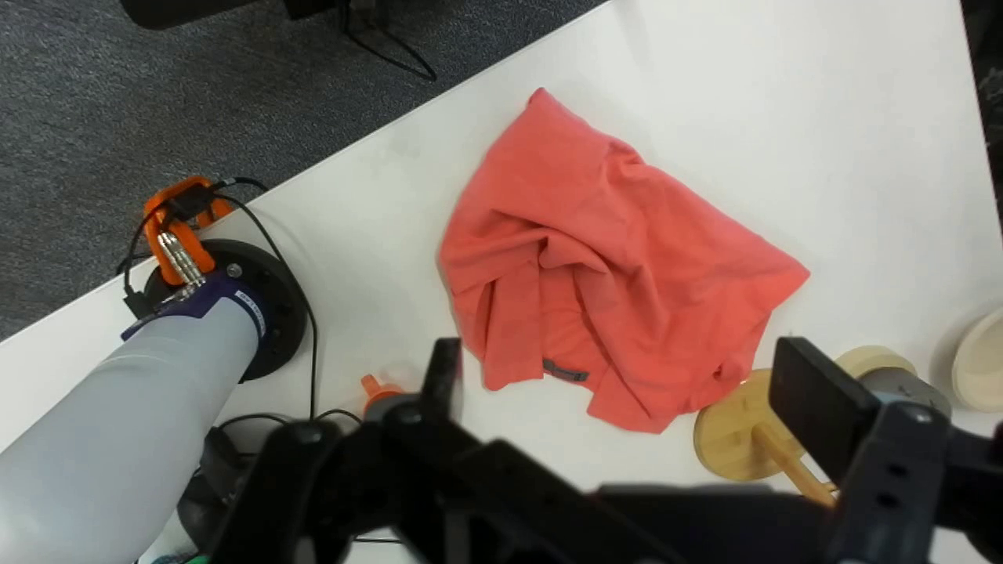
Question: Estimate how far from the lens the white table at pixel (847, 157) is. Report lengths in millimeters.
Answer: About 627 mm.

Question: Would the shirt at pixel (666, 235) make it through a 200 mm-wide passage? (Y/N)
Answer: N

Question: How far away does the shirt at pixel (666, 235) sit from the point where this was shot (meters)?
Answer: Roughly 0.613 m.

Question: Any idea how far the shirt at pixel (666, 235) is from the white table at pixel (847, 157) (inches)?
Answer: I get 8.6 in.

